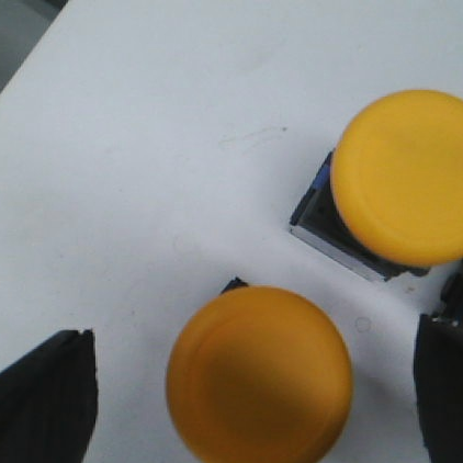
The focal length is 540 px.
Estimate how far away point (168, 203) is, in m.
0.189
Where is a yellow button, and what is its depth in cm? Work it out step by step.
Location: (259, 382)
Opposite edges: (166, 383), (352, 383)
Apparent span = 352 - 166 = 186 px
Real span ≈ 3.8 cm
Distance from the camera = focal length × real span / apparent span = 540 × 3.8 / 186 = 11.0 cm
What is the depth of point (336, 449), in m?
0.181
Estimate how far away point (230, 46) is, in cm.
19.6
